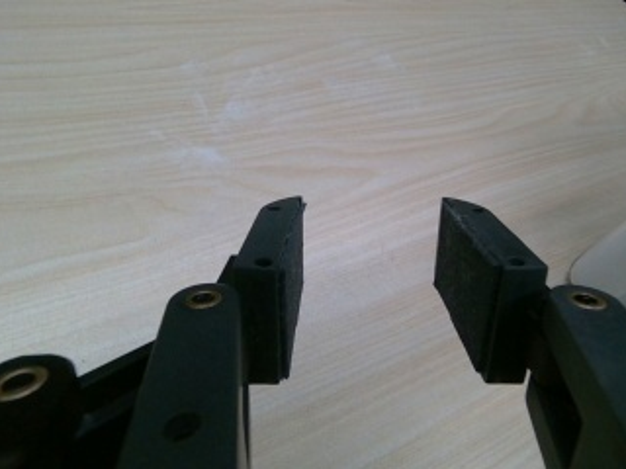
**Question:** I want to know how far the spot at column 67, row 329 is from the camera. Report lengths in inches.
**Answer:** ~6.6 in

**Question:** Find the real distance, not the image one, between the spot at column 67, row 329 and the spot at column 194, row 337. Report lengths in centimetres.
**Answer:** ~12.7 cm

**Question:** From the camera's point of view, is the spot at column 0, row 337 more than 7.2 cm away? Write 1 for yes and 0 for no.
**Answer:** 1

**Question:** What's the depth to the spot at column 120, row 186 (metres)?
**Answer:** ~0.210 m

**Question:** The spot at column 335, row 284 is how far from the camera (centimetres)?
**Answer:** ~19.9 cm

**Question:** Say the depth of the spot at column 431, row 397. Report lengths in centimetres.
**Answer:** ~17.5 cm

